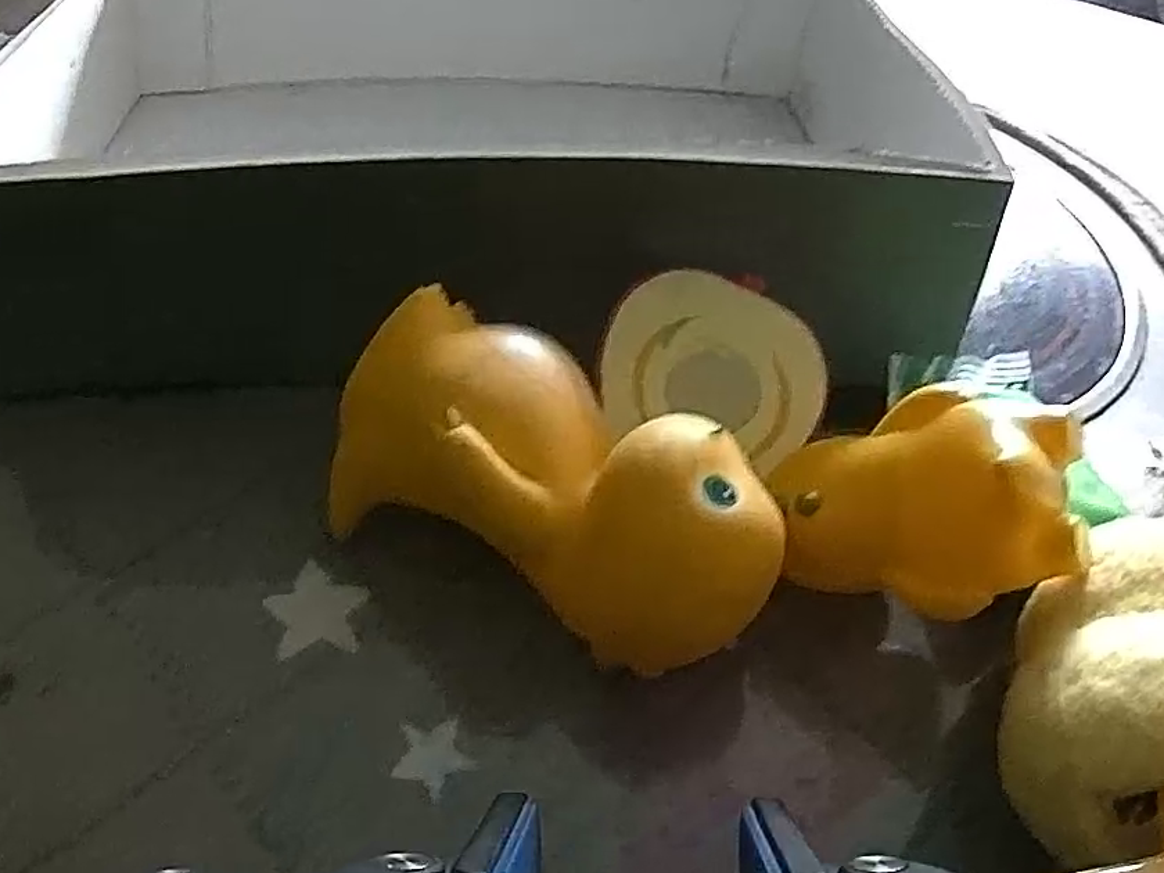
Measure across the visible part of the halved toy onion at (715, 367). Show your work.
True size ≈ 5.1 cm
Edge pixels: (602, 338), (826, 397)
Size in pixels = √((826 − 602)² + (397 − 338)²) = 232 px
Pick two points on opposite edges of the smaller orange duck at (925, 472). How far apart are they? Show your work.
True size ≈ 4.3 cm
Edge pixels: (920, 389), (934, 621)
Size in pixels = √((934 − 920)² + (621 − 389)²) = 232 px
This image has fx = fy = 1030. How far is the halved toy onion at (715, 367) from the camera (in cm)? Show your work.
Distance from the camera = focal length × true size ÷ size in pixels = 1030 × 5.1 ÷ 232 = 22.6 cm
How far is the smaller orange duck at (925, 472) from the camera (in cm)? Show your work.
Distance from the camera = focal length × true size ÷ size in pixels = 1030 × 4.3 ÷ 232 = 19.1 cm
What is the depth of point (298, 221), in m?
0.21
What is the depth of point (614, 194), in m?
0.22
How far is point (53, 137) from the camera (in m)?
0.27
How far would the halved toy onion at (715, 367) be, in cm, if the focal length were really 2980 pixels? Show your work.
Distance from the camera = focal length × true size ÷ size in pixels = 2980 × 5.1 ÷ 232 = 65.5 cm
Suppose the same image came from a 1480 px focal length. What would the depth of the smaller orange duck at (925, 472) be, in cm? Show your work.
Distance from the camera = focal length × true size ÷ size in pixels = 1480 × 4.3 ÷ 232 = 27.4 cm
